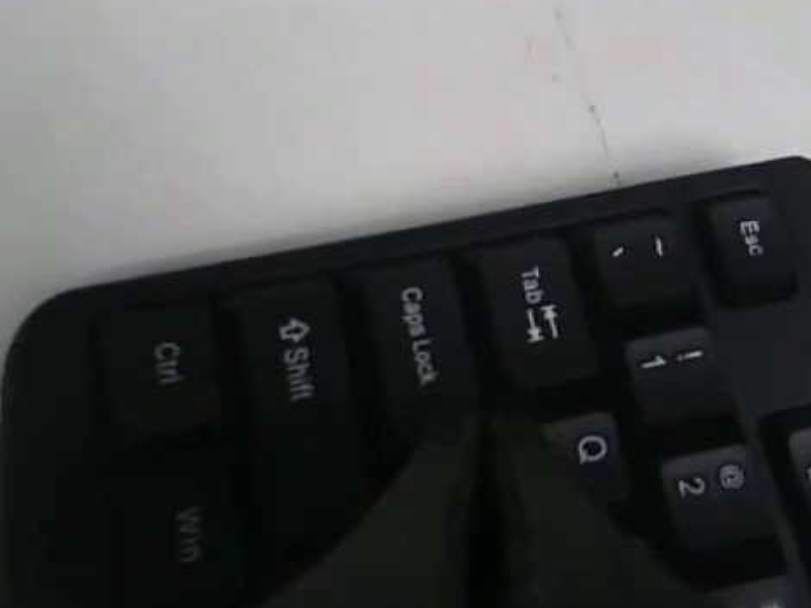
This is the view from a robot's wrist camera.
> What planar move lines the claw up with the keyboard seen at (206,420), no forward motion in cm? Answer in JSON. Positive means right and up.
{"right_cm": -4.0, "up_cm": 1.0}
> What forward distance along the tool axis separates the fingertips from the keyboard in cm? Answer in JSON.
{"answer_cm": 1.0}
